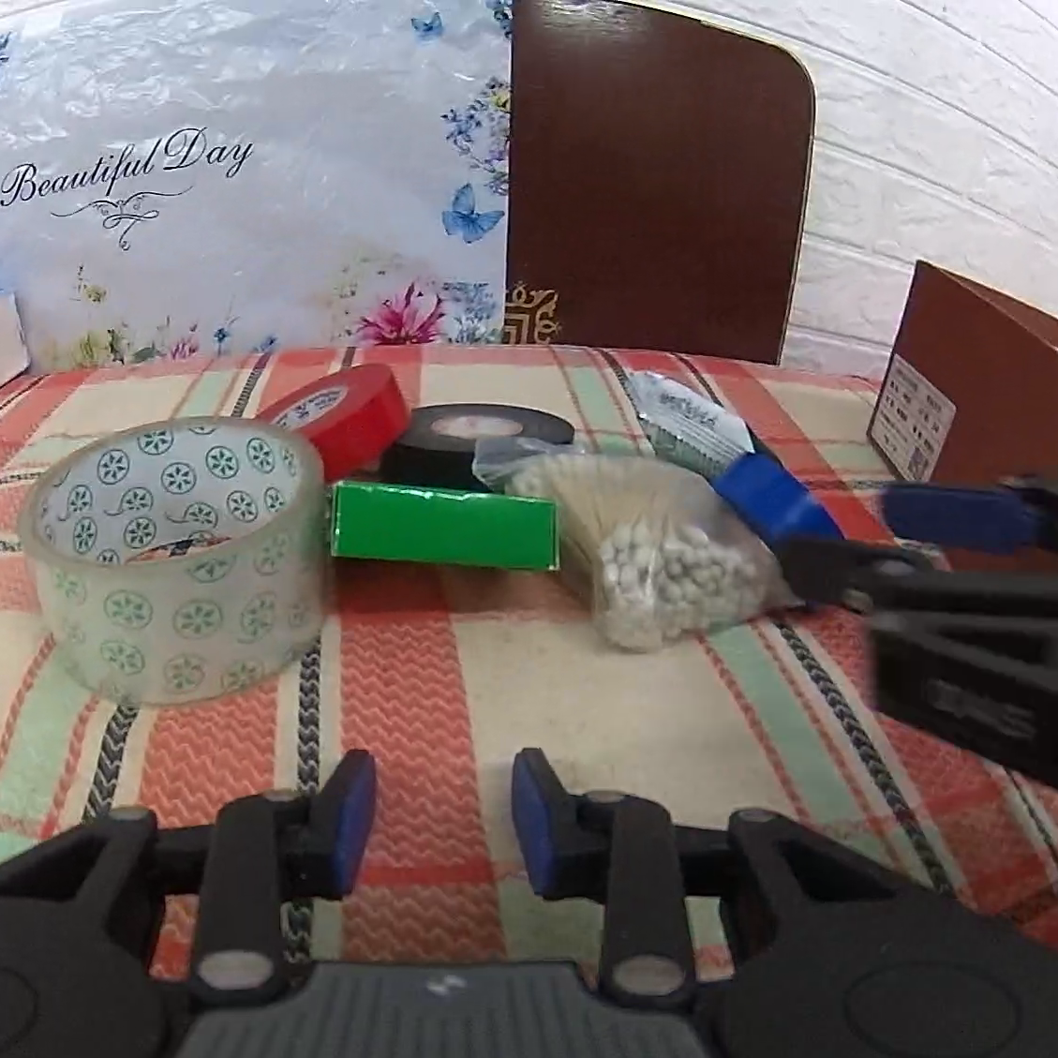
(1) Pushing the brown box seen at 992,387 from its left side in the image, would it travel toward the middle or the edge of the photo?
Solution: the edge
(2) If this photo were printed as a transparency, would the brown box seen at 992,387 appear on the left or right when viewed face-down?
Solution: left
